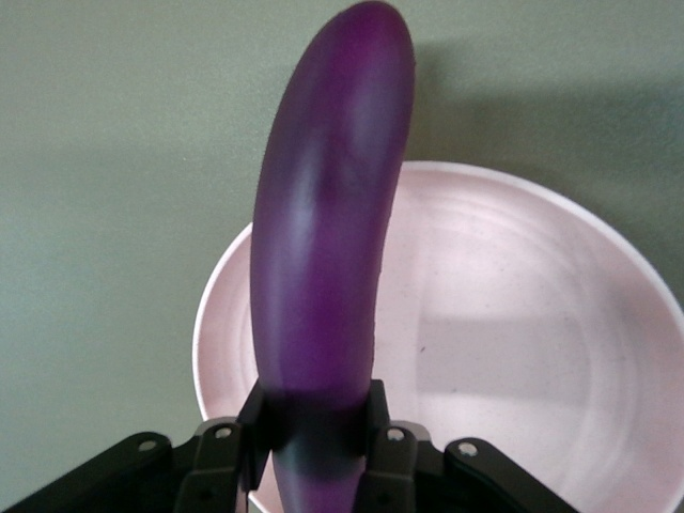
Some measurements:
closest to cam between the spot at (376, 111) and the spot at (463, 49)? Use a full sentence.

Between the spot at (376, 111) and the spot at (463, 49), the one closer to the camera is the spot at (376, 111).

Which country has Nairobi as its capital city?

Kenya

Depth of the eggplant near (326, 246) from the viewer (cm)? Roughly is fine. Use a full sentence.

The distance from the camera to the eggplant near (326, 246) comes out to 10 cm.

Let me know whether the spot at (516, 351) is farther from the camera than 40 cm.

No

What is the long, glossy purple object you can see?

It looks like an eggplant.

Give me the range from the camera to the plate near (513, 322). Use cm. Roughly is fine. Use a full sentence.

Measured from the camera, the plate near (513, 322) is 16 cm away.

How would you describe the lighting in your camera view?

The lighting is fairly dim and soft, with faint shadows on the surface.

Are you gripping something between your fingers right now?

Yes, I am.

